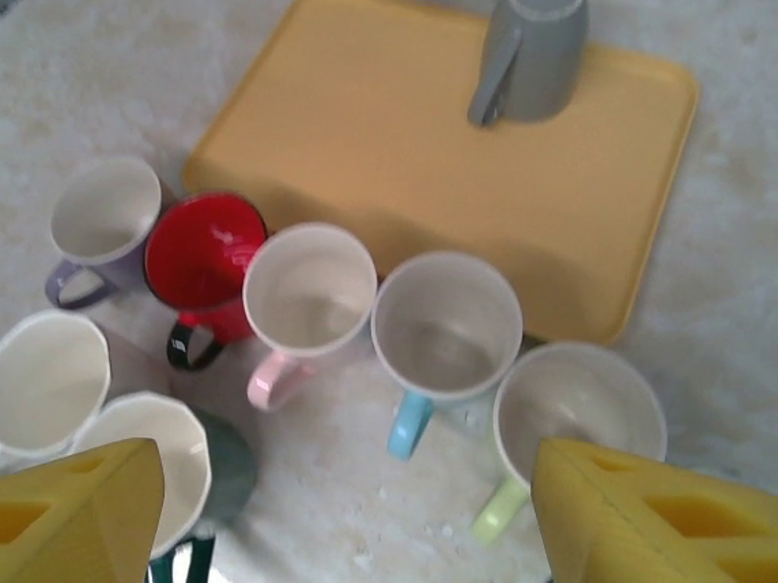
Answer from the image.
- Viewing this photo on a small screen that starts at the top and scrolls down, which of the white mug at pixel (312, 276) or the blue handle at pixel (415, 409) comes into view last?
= the blue handle
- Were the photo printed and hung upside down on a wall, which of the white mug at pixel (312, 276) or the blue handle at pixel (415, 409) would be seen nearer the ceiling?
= the blue handle
